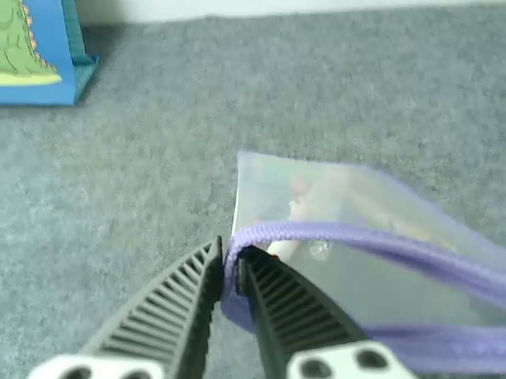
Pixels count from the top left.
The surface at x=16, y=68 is 1.5 inches above the floor.
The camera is 10.5 inches above the floor.
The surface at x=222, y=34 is 0.0 inches above the floor.
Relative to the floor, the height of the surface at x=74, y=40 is 1.8 inches.
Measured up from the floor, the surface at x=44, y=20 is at 2.8 inches.
